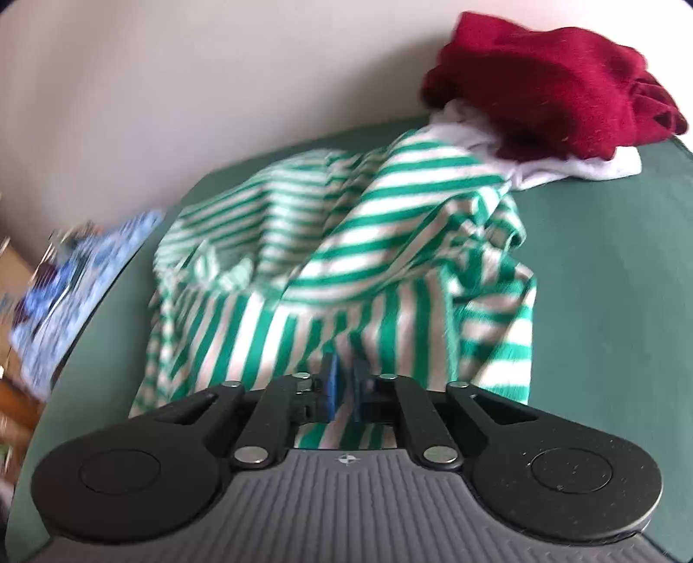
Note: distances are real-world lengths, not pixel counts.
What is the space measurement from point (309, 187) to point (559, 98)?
9.37 inches

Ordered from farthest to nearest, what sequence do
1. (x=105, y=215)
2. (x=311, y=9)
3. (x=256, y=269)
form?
1. (x=105, y=215)
2. (x=311, y=9)
3. (x=256, y=269)

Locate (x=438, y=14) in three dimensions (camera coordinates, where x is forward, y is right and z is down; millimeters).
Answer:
(302, 120, -355)

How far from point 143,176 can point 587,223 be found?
0.794 metres

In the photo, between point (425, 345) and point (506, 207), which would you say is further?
point (506, 207)

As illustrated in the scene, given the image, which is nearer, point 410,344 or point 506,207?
point 410,344

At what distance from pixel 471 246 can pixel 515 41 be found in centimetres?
24.3

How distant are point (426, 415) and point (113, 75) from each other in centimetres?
73.9

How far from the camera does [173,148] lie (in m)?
0.542

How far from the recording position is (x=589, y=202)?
7.97 inches

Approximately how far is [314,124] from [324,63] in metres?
0.104

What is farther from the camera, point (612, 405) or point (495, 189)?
point (495, 189)

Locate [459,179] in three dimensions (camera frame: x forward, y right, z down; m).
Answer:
(0.233, 0.088, -0.083)

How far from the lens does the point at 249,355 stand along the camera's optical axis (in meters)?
0.183

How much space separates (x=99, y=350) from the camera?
0.977 ft

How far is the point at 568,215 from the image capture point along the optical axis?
0.203 meters

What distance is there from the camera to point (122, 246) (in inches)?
21.52

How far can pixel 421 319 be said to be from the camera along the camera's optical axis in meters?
0.157

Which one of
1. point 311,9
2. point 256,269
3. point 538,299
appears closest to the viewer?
point 538,299

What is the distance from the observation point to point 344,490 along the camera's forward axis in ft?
0.160

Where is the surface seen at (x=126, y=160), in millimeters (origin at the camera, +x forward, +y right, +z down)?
(578, -508, -285)

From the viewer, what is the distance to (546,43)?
195 mm

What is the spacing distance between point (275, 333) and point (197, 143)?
20.06 inches
